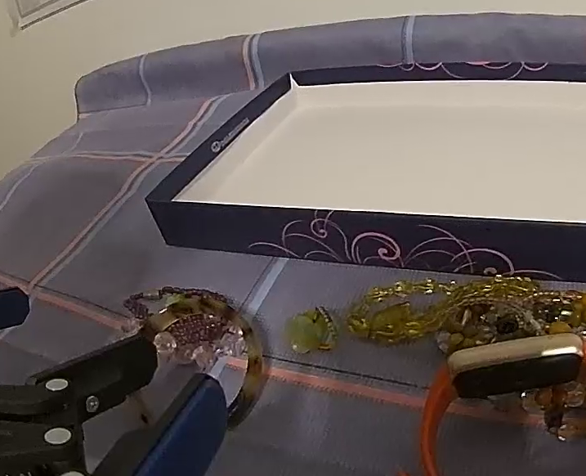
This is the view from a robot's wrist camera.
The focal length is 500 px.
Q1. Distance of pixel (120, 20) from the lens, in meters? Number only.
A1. 0.593

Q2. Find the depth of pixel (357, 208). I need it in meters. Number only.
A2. 0.277

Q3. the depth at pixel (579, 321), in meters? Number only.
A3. 0.163

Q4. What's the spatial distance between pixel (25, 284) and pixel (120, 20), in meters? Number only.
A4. 0.415

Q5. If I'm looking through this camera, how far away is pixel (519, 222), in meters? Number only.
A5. 0.182

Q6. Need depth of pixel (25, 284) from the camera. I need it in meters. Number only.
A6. 0.319

